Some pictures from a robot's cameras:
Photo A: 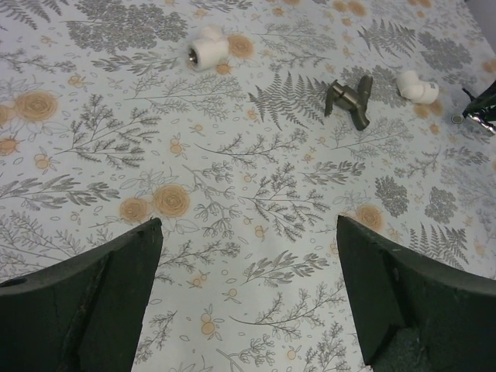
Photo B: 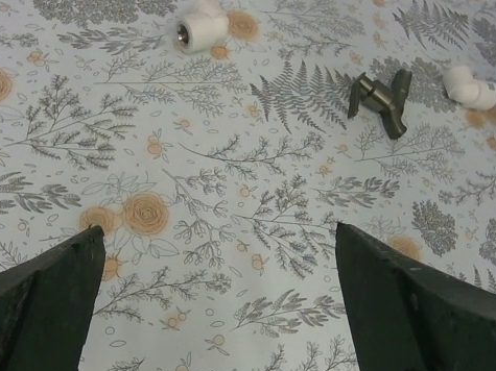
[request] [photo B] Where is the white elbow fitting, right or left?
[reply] Right.
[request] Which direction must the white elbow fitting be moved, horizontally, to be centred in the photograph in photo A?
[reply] Left.
